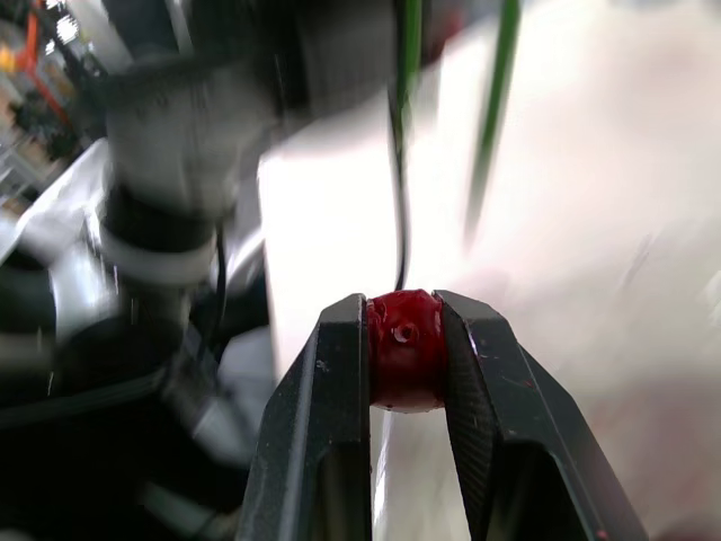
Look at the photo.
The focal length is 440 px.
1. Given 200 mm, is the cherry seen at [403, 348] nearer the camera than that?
Yes.
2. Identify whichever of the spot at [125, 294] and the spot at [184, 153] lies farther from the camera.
spot at [125, 294]
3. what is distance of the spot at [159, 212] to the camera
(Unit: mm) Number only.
218
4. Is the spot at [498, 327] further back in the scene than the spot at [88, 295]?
No.
